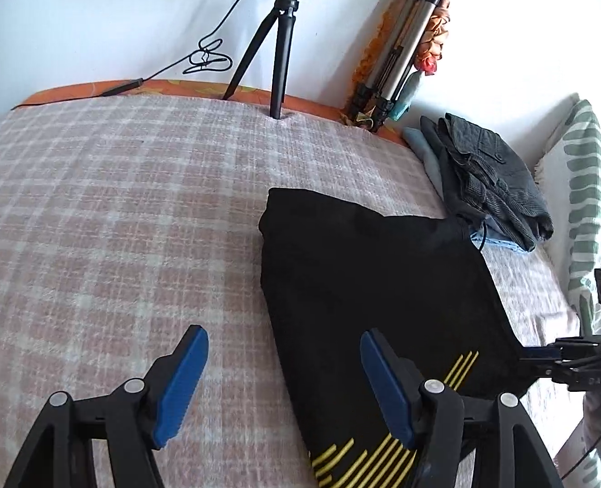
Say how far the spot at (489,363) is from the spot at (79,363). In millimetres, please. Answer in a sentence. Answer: That's roughly 340 mm.
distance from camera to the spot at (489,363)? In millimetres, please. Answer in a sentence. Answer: I'd say 208 mm.
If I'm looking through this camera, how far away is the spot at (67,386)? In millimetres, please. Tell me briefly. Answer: Estimated at 109 mm.
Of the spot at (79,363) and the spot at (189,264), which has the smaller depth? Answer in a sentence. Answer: The spot at (79,363) is in front.
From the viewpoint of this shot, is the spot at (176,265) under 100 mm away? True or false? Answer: False.
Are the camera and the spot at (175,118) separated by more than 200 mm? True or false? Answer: True.
